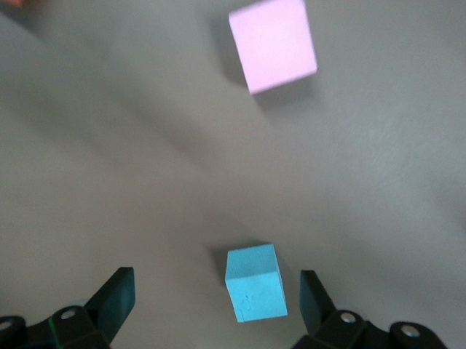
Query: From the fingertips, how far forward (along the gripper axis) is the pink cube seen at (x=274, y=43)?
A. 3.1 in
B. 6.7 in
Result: A
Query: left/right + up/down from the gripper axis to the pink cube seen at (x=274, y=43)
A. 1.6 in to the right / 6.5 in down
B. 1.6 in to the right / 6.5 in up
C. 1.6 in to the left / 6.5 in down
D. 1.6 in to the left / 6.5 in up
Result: B
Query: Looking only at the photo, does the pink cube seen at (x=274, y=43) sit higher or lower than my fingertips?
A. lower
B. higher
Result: B
